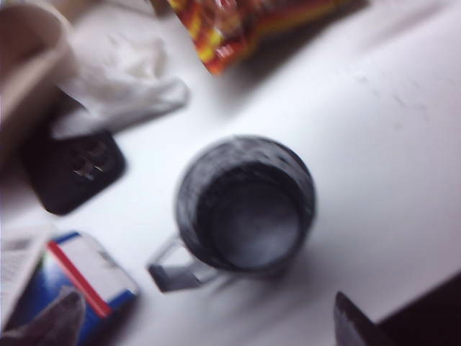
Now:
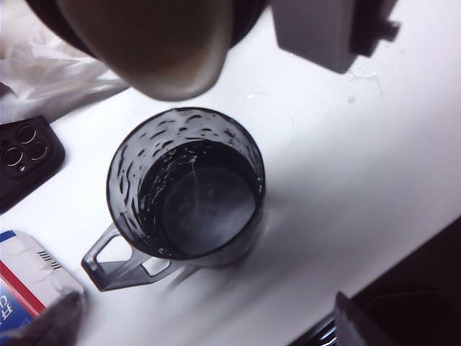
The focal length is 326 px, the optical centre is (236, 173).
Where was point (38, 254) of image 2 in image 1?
[99, 253]
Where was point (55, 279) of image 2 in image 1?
[113, 277]
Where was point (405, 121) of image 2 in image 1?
[447, 152]
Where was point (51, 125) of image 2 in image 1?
[114, 137]
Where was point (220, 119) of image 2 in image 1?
[276, 147]
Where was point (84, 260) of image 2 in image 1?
[152, 264]
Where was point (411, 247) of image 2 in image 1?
[449, 275]
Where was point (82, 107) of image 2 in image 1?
[142, 123]
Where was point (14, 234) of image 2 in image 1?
[78, 234]
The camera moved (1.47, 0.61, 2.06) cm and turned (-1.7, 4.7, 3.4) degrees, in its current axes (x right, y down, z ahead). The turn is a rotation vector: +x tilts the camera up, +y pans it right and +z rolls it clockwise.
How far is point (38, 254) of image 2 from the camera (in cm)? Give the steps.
Match in image 1: (99, 253)
Lens distortion: small
Without the rotation = (99, 253) rotated by (1.7, -4.7, -3.4) degrees = (72, 255)
Disparity in x = 72 - 38 = 34 px
Pixels from centre = 72 - 236 = -164 px
Depth = (focal length × move right - pixels from centre × move ahead) / disparity = (326 × 1.47 - (-164) × 2.06) / 34 = (479.22 - (-337.84)) / 34 = 817.06 / 34 = 24.0 cm
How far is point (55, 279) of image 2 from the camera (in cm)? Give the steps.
Match in image 1: (113, 277)
Lens distortion: small
Without the rotation = (113, 277) rotated by (1.7, -4.7, -3.4) degrees = (89, 278)
Disparity in x = 89 - 55 = 34 px
Pixels from centre = 89 - 236 = -147 px
Depth = (focal length × move right - pixels from centre × move ahead) / disparity = (326 × 1.47 - (-147) × 2.06) / 34 = (479.22 - (-302.82)) / 34 = 782.04 / 34 = 23.0 cm
